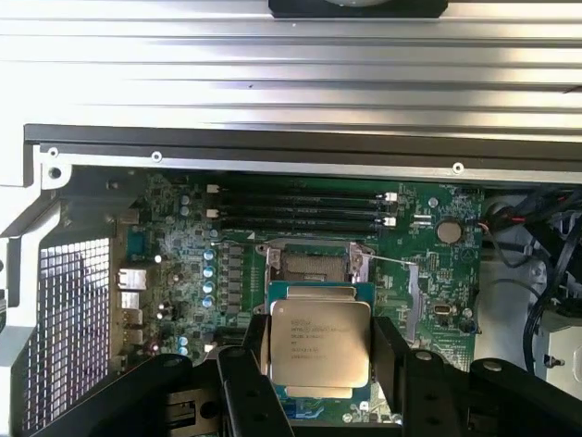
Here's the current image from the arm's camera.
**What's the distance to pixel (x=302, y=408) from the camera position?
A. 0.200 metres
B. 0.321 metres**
B

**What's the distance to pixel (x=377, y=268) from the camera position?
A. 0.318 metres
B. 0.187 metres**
A

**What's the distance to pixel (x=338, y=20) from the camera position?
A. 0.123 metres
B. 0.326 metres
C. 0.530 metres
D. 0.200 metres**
B

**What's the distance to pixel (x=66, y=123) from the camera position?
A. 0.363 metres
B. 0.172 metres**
B

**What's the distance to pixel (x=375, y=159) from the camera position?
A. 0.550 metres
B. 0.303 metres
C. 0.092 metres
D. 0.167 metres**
D

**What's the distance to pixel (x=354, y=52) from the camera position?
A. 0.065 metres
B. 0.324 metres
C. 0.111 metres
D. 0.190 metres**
B

